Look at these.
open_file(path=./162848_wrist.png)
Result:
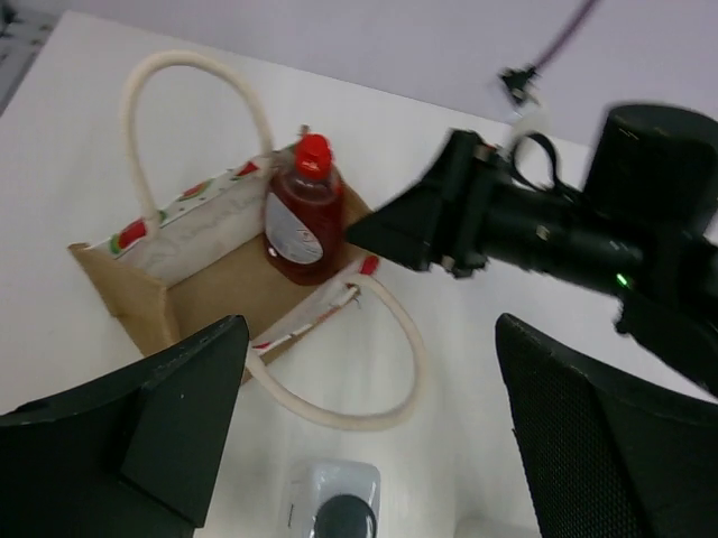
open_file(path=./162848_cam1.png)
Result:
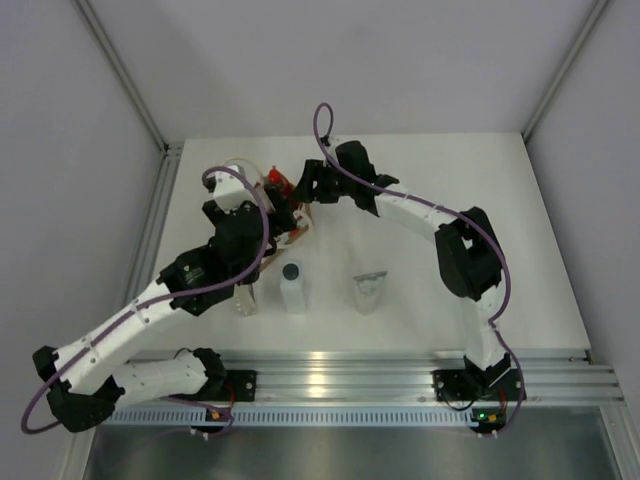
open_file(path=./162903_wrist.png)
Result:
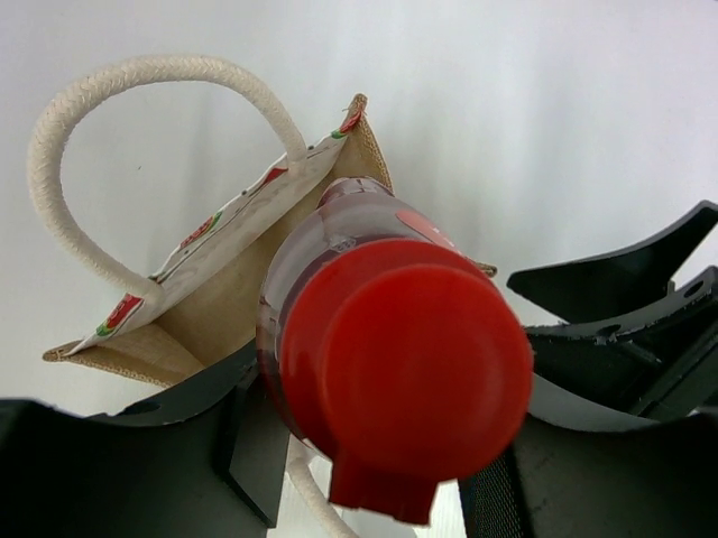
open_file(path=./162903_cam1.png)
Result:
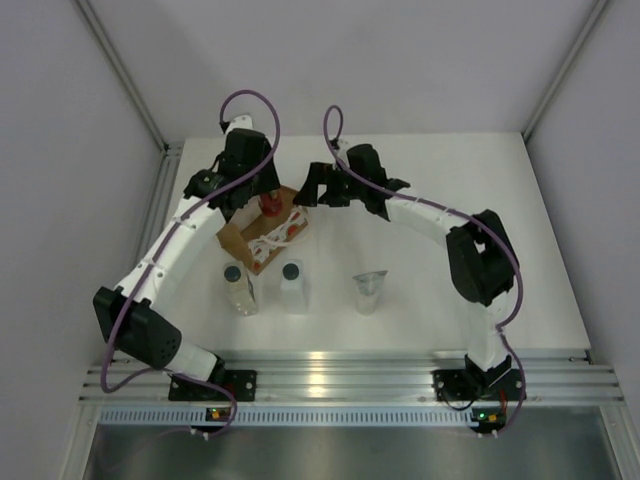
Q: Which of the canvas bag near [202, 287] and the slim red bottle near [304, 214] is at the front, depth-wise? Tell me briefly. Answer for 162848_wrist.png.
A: Looks like the slim red bottle.
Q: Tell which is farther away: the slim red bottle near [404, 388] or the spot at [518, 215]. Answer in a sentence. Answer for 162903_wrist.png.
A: I'd go with the spot at [518, 215].
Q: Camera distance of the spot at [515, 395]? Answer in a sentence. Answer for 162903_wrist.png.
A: I'd say 0.065 m.
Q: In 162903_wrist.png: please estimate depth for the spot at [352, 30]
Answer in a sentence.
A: It's 0.409 m away.
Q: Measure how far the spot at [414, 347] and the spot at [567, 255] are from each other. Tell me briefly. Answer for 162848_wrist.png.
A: Looks like 0.120 m.
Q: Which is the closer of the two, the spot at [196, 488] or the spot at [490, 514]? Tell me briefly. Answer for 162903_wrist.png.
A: Should be the spot at [196, 488].
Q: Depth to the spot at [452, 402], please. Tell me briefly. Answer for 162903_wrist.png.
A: Estimated at 0.063 m.
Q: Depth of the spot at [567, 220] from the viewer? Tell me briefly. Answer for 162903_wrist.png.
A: Close to 0.430 m.
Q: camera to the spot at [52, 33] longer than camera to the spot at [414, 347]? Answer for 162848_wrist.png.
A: Yes
